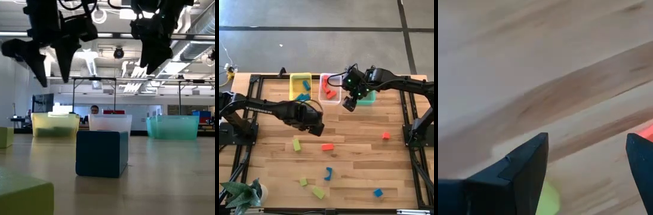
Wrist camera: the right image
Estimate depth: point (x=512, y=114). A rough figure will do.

22 cm

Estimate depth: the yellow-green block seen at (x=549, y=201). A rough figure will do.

23 cm

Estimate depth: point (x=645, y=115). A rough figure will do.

22 cm

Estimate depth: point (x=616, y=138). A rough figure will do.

22 cm

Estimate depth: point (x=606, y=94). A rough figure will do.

22 cm

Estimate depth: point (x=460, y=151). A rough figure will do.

23 cm

